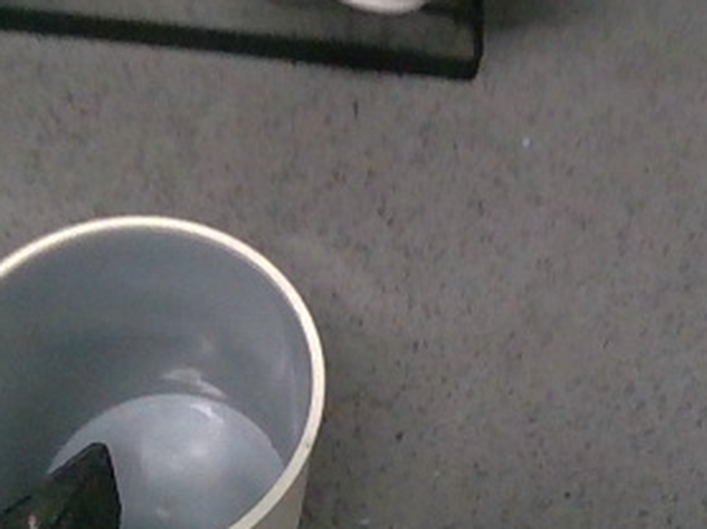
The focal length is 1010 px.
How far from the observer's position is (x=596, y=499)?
305mm

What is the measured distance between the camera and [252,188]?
0.354 meters

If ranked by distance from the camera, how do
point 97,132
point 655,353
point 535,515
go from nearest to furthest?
point 535,515 < point 655,353 < point 97,132

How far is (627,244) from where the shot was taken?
0.355 m

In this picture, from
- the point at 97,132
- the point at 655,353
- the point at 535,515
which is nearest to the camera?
the point at 535,515

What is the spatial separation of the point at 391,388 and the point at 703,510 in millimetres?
104

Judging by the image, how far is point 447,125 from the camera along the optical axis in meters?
0.376

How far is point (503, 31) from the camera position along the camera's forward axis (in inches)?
15.95

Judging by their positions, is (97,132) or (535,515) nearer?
(535,515)

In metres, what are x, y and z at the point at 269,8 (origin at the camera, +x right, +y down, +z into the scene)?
(-0.032, -0.100, 0.396)

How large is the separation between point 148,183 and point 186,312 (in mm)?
92

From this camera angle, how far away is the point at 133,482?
0.972 feet

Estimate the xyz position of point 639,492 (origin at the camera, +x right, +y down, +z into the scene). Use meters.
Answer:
(0.089, 0.071, 0.307)

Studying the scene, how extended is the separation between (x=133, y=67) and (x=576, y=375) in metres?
0.195

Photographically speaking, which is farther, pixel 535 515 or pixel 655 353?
pixel 655 353

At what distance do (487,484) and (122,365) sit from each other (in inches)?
4.46

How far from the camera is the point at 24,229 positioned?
0.338 meters

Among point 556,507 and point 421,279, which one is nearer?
point 556,507

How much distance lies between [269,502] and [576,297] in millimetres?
172

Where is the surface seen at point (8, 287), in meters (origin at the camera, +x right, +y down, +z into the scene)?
(-0.074, 0.005, 0.225)

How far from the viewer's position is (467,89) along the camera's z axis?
38.6 cm

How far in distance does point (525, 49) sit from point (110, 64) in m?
0.160

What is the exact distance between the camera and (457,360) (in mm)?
326
